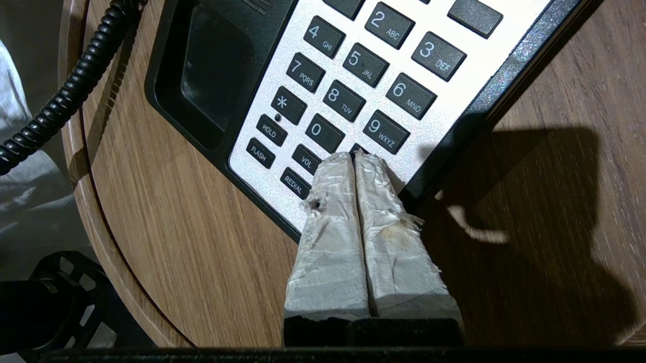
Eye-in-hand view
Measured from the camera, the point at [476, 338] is 5.8 inches away.
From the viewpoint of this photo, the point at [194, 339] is 8.7 inches away.
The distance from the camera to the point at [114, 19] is 7.8 inches.
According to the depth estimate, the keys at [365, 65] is 4.4 inches from the camera.
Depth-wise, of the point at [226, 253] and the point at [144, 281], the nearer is the point at [226, 253].
